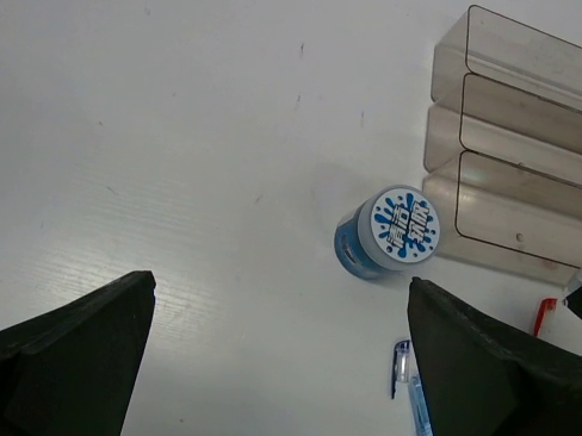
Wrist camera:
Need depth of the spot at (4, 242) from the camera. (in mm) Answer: 337 millimeters.
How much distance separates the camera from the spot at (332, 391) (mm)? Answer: 373 millimeters.
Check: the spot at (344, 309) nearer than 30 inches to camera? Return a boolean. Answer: True
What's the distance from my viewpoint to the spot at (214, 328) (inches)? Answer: 14.2 inches.
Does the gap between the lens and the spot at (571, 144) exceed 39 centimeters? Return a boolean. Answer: True
